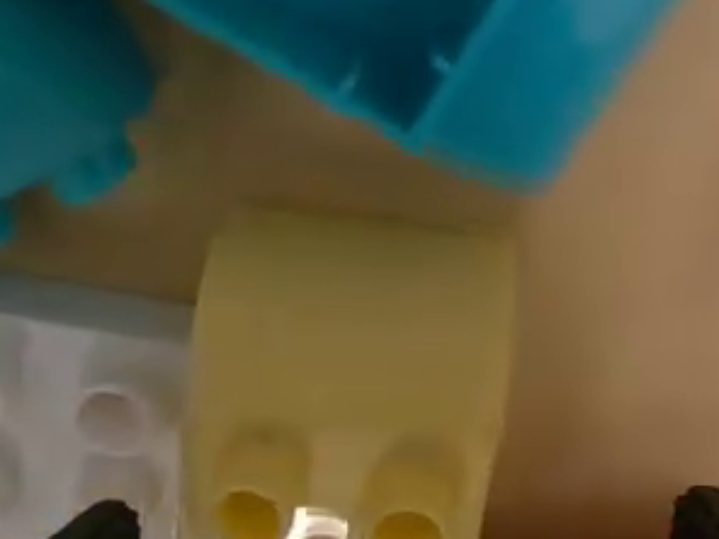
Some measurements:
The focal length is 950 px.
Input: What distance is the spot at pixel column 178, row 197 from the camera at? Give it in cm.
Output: ~10.8 cm
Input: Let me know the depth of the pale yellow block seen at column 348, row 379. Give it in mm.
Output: ~92 mm
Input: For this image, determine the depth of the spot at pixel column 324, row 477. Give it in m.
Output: ~0.095 m
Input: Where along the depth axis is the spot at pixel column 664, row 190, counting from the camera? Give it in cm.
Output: ~10.4 cm
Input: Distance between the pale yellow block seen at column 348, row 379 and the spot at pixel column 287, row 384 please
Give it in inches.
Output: ~0.2 in
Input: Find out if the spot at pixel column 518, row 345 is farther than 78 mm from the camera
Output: Yes
